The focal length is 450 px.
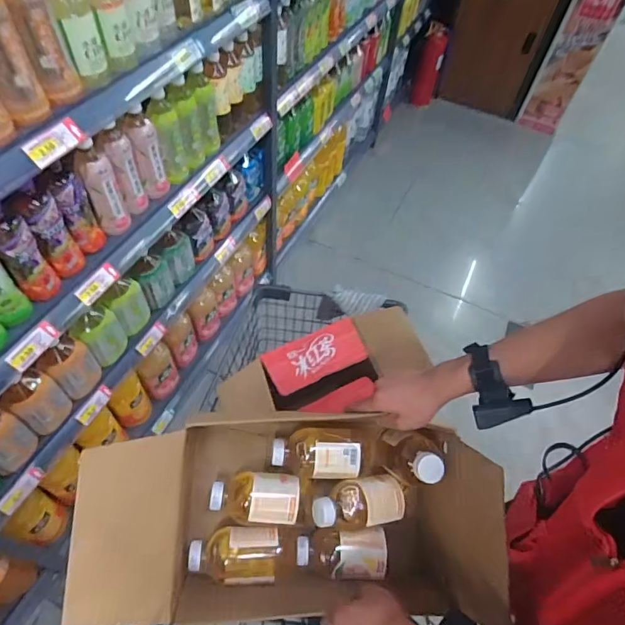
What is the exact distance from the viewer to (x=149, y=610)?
1.739 ft

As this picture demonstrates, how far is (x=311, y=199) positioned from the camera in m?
1.967

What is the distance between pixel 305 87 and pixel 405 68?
1278 mm

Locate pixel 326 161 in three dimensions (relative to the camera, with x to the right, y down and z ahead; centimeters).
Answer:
(6.0, -66.8, 198.1)

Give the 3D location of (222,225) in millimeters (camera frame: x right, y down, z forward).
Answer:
(-263, -254, 1307)

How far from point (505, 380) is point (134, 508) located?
0.483m

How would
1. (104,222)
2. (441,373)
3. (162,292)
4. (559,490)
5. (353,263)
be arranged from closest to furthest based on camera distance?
1. (559,490)
2. (441,373)
3. (104,222)
4. (162,292)
5. (353,263)

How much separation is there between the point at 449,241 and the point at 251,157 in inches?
48.93

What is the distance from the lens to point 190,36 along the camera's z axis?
2.886 ft

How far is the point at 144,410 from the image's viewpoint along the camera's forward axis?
4.438 feet

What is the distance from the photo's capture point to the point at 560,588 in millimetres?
425

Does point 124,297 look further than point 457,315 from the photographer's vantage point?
No

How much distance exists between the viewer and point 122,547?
534 millimetres

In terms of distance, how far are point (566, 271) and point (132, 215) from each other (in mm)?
1983

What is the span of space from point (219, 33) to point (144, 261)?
53.4cm

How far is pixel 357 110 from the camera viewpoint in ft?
6.752

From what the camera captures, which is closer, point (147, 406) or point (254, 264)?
point (147, 406)

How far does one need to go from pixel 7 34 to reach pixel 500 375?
0.777 m

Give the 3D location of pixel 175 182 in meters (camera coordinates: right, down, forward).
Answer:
(-0.314, -0.298, 1.026)

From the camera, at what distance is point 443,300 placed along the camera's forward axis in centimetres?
208.4

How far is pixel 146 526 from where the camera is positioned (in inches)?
21.82

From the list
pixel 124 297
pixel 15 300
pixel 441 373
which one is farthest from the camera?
pixel 124 297
